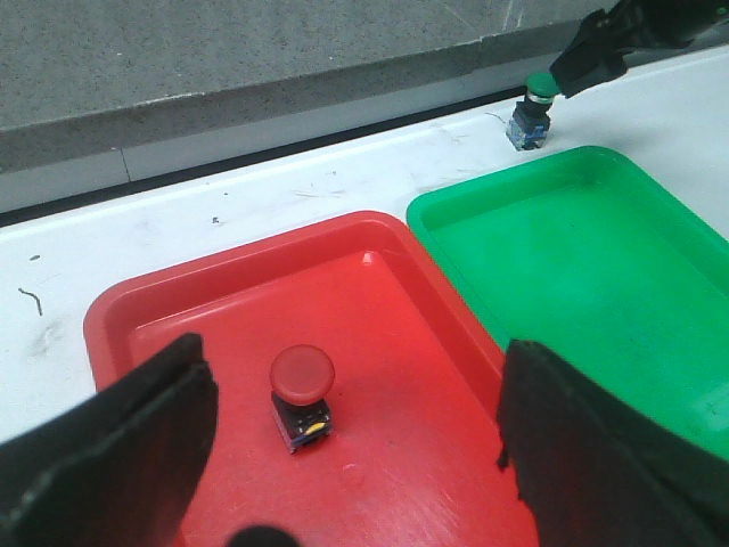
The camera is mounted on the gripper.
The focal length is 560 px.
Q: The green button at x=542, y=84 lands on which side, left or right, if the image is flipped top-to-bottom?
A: Right.
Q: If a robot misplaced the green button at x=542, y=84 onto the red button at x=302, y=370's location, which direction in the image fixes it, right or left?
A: Right.
